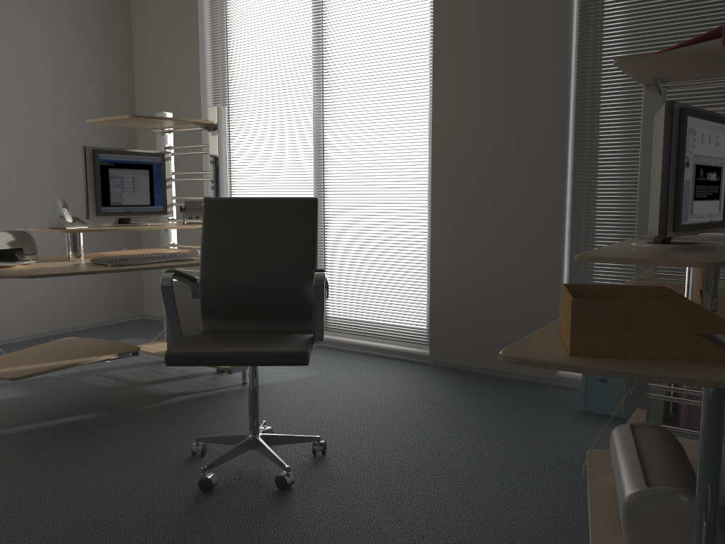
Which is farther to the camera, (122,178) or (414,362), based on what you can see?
(414,362)

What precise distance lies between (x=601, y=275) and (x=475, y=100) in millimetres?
1212

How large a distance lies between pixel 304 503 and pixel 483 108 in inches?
95.1

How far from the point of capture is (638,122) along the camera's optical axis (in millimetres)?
3212

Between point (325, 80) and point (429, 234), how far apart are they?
4.53 feet

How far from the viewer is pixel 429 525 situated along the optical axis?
6.61ft

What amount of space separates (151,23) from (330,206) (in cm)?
227

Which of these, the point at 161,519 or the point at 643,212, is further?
the point at 643,212

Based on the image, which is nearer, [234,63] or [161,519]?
[161,519]

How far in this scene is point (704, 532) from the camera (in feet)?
3.97

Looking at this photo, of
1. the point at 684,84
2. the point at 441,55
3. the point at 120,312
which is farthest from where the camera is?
the point at 120,312

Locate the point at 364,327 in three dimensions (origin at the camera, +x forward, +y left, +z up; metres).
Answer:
(4.28, -0.02, -0.38)

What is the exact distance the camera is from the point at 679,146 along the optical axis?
5.75 ft

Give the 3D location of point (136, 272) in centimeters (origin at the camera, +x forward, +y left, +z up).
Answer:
(540, 194, 0)

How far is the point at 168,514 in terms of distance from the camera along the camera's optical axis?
6.85ft

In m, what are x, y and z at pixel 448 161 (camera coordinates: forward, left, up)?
(3.74, -0.51, 0.66)

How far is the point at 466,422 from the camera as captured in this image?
293cm

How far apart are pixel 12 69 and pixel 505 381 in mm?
3971

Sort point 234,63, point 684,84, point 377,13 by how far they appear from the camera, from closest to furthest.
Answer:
1. point 684,84
2. point 377,13
3. point 234,63

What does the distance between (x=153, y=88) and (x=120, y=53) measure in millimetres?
402

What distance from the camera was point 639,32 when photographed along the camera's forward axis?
3.17 m

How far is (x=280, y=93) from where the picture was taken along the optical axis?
4.48 metres

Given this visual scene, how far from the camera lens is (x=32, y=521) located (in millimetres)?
2046
